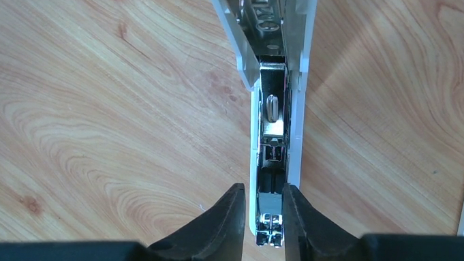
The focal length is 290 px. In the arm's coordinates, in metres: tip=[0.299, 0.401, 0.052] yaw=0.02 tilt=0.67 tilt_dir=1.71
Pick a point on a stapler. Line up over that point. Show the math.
Stapler: pixel (267, 22)
Going straight down, the gripper lands at: (253, 189)
Offset right in the image ~ 0.011 m
Offset up in the image ~ 0.075 m
Image right, in the arm's axes = (cos(yaw), sin(yaw)) = (cos(0.02), sin(0.02)) = (1.000, 0.020)
Image up, in the arm's axes = (-sin(yaw), cos(yaw)) = (-0.020, 1.000)
Move = offset right * image right + offset up * image up = 0.011 * (1.000, 0.020) + 0.075 * (-0.020, 1.000) = (0.009, 0.075) m
Goal = tip + move = (0.299, 0.401) + (0.009, 0.075) = (0.308, 0.476) m
Distance to move = sqrt(0.009**2 + 0.075**2) = 0.076 m
Lined up before moving (within 0.02 m)? 0.076 >= 0.02, so no
